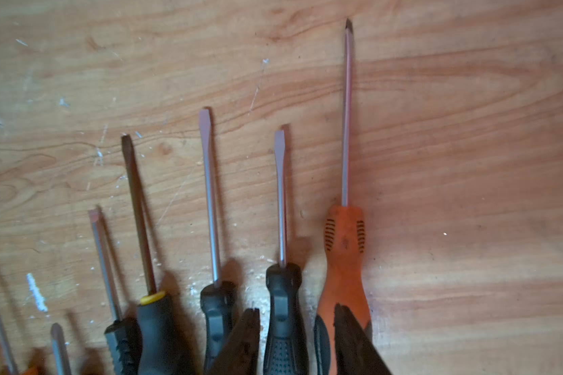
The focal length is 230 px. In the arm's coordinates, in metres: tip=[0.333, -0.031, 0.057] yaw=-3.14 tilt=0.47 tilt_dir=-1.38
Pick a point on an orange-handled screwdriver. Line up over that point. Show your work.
Orange-handled screwdriver: pixel (345, 260)
Going straight down, the gripper lands at: (305, 280)
Gap right in the image ≈ 0.022 m
Gap up in the image ≈ 0.018 m
Image right, in the arm's axes = (cos(yaw), sin(yaw)) = (cos(-3.14), sin(-3.14)) = (-1.000, -0.002)
Image up, in the arm's axes = (-sin(yaw), cos(yaw)) = (0.002, -1.000)
Move = gap right × image right + gap up × image up = 0.022 × (-1.000, -0.002) + 0.018 × (0.002, -1.000) = (-0.022, -0.018) m
Goal = tip + move = (0.333, -0.031) + (-0.022, -0.018) = (0.311, -0.049) m
Distance to move = √((-0.022)² + (-0.018)²) = 0.028 m
Lined up before the move (within 0.02 m)? 0.028 ≥ 0.02, so no
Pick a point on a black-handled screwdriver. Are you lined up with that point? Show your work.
Black-handled screwdriver: pixel (282, 291)
Going straight down, the gripper lands at: (305, 280)
Gap right in the image ≈ -0.011 m
Gap up in the image ≈ 0.001 m
Image right, in the arm's axes = (cos(yaw), sin(yaw)) = (cos(-3.14), sin(-3.14)) = (-1.000, -0.002)
Image up, in the arm's axes = (-sin(yaw), cos(yaw)) = (0.002, -1.000)
Move = gap right × image right + gap up × image up = -0.011 × (-1.000, -0.002) + 0.001 × (0.002, -1.000) = (0.011, -0.001) m
Goal = tip + move = (0.333, -0.031) + (0.011, -0.001) = (0.344, -0.032) m
Distance to move = √(0.011² + (-0.001)²) = 0.011 m
Lined up (within 0.02 m)? 0.011 < 0.02, so yes
